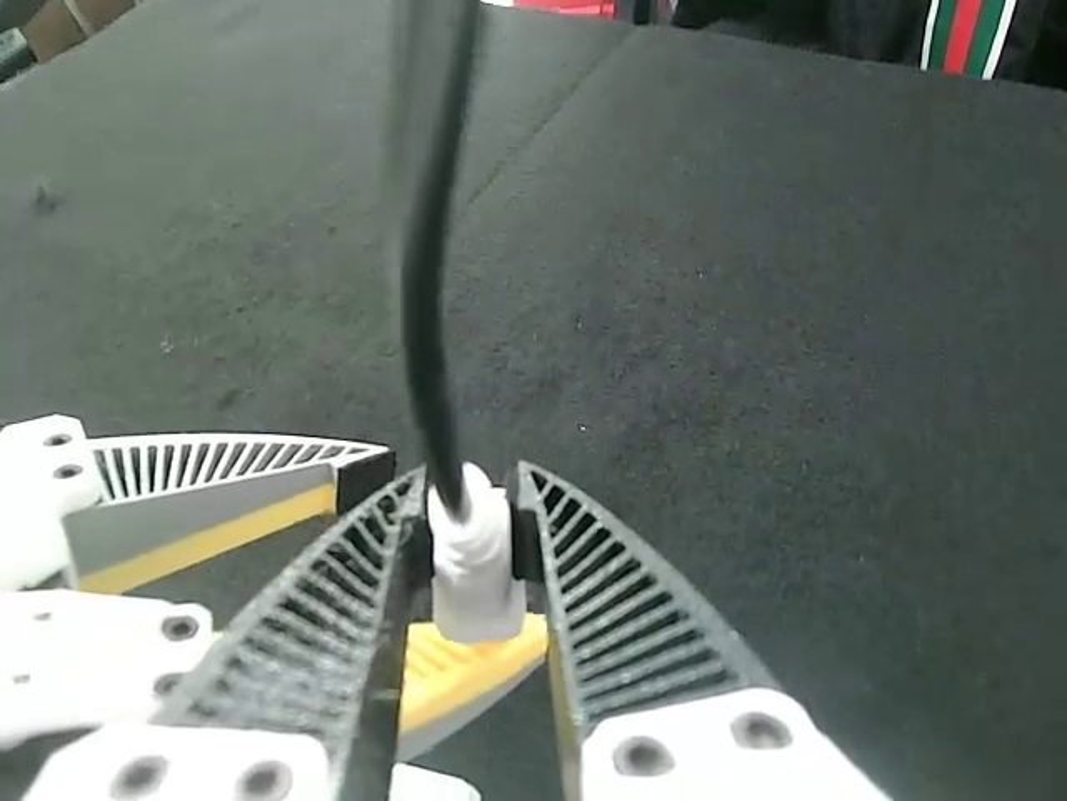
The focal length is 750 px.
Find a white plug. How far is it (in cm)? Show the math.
Position in the image: (479, 604)
Edges: (434, 555), (511, 550)
Size in the image = √((511 − 434)² + (555 − 550)²) = 77 px
Real size ≈ 1.2 cm
Depth = focal length × real size ÷ size in the image = 750 × 1.2 ÷ 77 = 11.7 cm
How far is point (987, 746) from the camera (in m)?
0.20
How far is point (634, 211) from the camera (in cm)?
34.0
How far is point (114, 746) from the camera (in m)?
0.07
